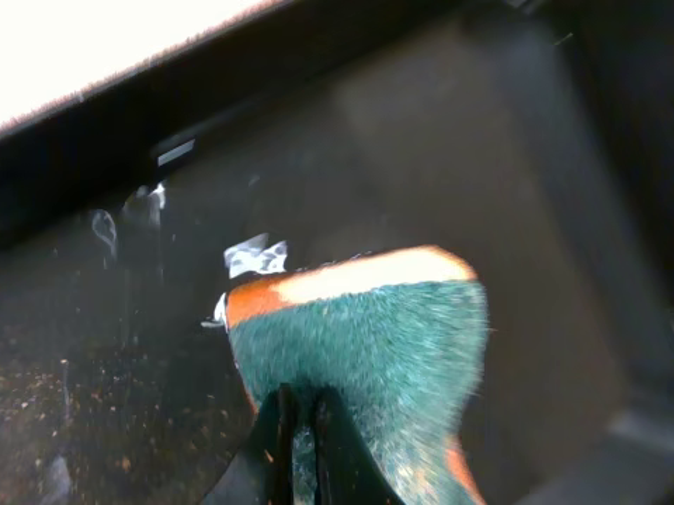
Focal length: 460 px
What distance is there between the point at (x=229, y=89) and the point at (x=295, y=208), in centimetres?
3.4
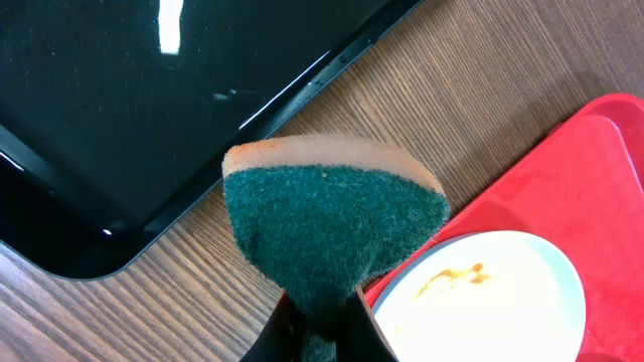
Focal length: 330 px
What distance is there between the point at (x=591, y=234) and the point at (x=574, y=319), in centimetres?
7.0
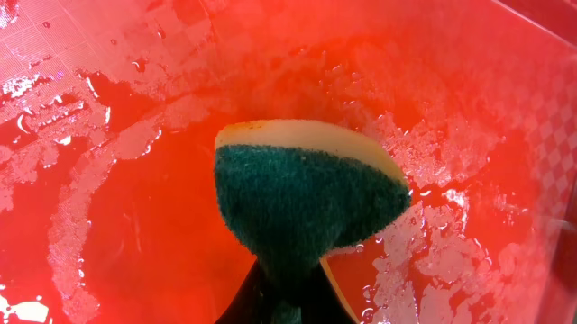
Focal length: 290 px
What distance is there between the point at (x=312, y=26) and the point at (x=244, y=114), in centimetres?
5.8
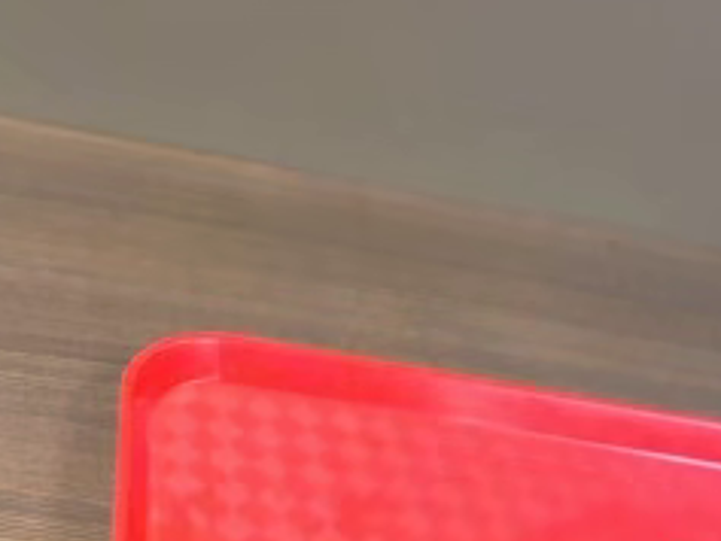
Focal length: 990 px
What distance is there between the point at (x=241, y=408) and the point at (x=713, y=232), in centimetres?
42.6
